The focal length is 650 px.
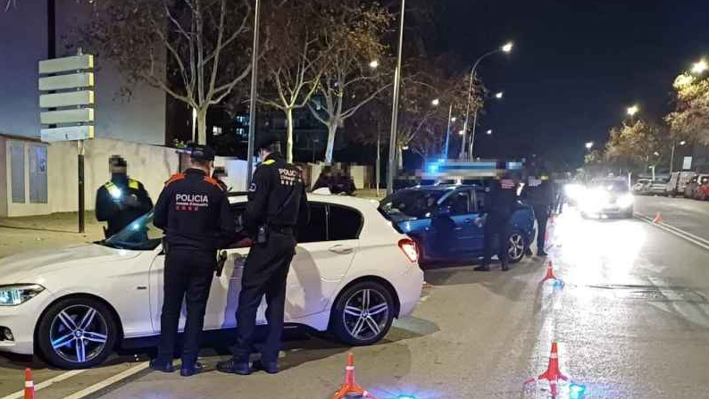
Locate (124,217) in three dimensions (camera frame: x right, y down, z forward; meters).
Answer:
(-2.82, 0.22, 7.91)

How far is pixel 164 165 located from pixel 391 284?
19513 millimetres

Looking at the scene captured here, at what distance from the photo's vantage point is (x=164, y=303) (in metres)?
5.23

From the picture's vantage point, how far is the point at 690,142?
57144 millimetres

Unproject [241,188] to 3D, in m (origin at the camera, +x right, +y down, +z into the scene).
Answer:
(-5.23, -0.49, 30.00)

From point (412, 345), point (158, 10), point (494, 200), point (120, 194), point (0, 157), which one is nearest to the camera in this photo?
point (412, 345)

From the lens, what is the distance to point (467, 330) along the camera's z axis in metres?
6.99

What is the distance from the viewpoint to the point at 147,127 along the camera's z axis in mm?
28104

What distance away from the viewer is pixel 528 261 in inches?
490

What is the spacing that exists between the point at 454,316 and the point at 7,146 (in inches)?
563

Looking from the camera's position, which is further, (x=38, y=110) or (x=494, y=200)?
(x=38, y=110)

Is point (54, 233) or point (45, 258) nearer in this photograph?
point (45, 258)

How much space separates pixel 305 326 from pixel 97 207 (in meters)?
3.47

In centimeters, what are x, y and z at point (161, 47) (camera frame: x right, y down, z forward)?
(-676, -531, 2268)

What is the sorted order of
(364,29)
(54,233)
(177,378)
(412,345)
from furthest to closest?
(364,29), (54,233), (412,345), (177,378)

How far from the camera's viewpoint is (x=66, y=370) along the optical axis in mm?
5327

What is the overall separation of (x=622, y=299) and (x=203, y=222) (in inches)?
242

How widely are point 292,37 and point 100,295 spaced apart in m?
18.2

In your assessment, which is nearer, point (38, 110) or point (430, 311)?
point (430, 311)

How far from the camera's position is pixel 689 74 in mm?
47714

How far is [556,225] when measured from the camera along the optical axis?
21632 millimetres

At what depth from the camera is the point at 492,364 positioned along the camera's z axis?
5734mm

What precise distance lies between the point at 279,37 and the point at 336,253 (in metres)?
16.5
